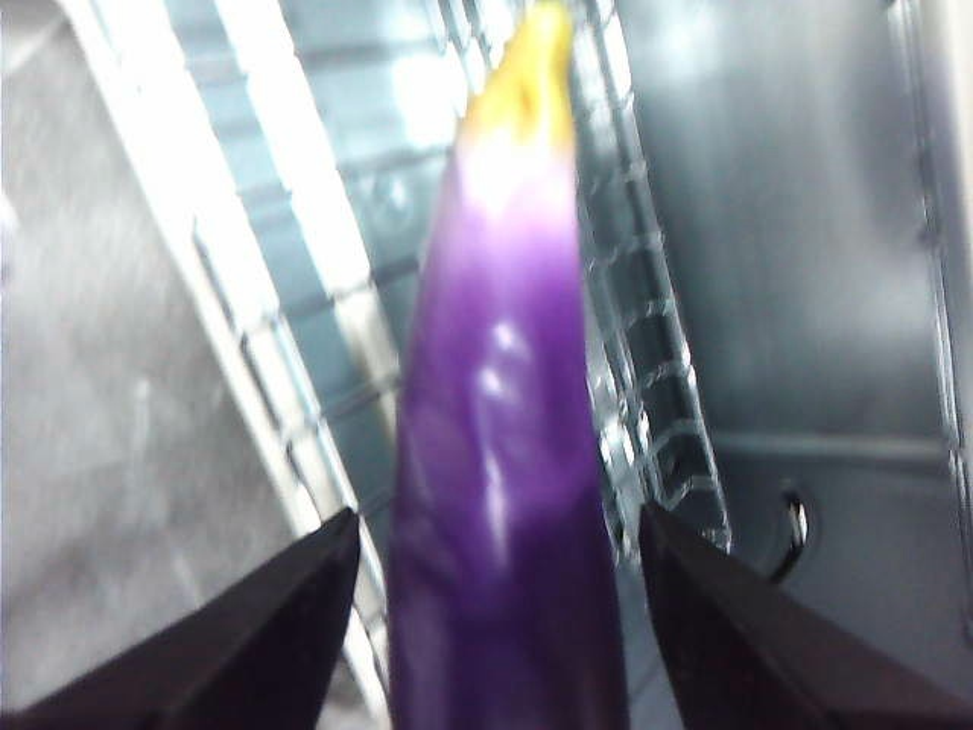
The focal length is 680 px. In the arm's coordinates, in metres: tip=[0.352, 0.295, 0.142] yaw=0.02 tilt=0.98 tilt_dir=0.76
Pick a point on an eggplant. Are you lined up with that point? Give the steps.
Eggplant: pixel (502, 455)
Spot straight below the gripper: (199, 520)
Error right in the picture ≈ -0.022 m, ignoring height (the point only appears right of the landing spot because of the viewpoint)
Error up in the picture ≈ 0.010 m
Picture right, in the arm's axes = (cos(yaw), sin(yaw)) = (cos(0.02), sin(0.02)) = (1.000, 0.020)
Picture up, in the arm's axes = (-sin(yaw), cos(yaw)) = (-0.020, 1.000)
Move = error right · picture right + error up · picture up = -0.022 · (1.000, 0.020) + 0.010 · (-0.020, 1.000) = (-0.022, 0.010) m
Target = tip + move = (0.352, 0.295) + (-0.022, 0.010) = (0.330, 0.305) m
Distance to move = √((-0.022)² + 0.010²) = 0.024 m
Lined up (within 0.02 m)? 0.024 ≥ 0.02, so no
